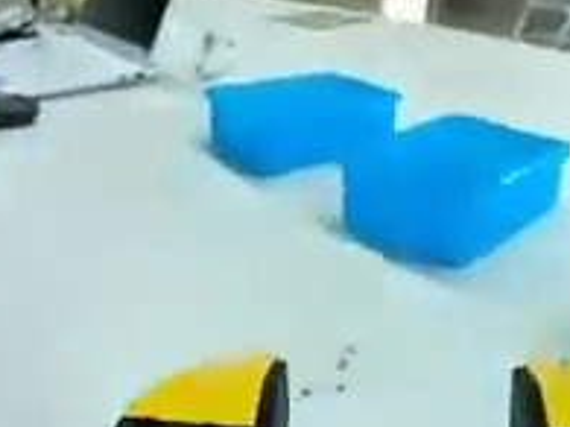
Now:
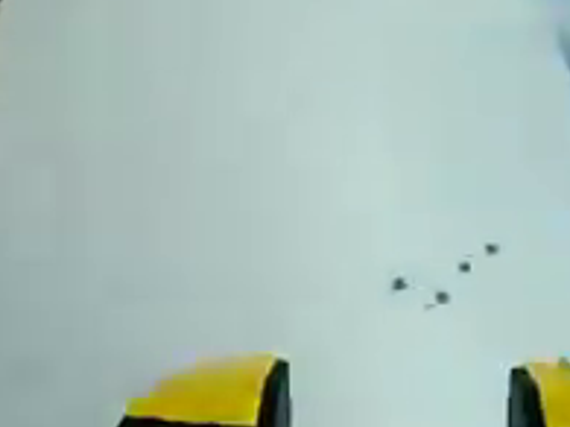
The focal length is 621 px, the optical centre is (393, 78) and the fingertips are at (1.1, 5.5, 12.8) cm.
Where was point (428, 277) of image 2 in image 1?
[322, 381]
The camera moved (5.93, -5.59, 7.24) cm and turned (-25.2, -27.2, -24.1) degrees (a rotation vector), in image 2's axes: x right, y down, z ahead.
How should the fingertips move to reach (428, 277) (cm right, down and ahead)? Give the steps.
Same point in image 1: (322, 381)
Lens distortion: too large to triangulate
Depth by eye ≈ 23.9 cm
Right of the camera ≈ 1.4 cm
Down from the camera ≈ 8.0 cm
Offset = (right, down, depth) - fingertips = (1.4, 8.0, 23.9) - (1.1, 5.5, 12.8) = (0.3, 2.5, 11.1) cm
Between the fingers? no
